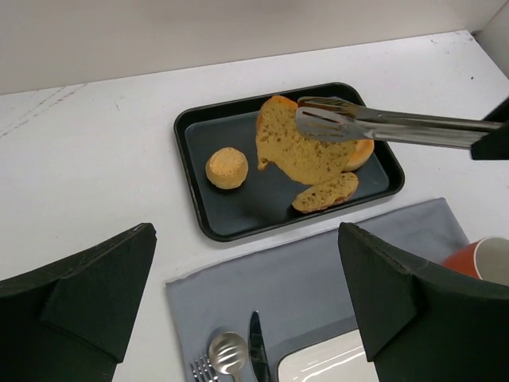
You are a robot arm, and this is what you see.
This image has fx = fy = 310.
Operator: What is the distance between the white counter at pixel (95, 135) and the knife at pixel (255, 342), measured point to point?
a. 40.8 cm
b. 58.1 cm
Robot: a
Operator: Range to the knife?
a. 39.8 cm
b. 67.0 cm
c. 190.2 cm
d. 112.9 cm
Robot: a
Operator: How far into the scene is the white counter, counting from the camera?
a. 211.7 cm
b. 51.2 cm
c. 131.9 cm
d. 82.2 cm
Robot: b
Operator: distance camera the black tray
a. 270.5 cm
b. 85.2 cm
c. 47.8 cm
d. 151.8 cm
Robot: c
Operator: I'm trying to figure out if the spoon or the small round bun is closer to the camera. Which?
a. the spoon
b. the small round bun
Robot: a
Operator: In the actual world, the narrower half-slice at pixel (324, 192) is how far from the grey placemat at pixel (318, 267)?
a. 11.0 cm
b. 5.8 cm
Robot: a
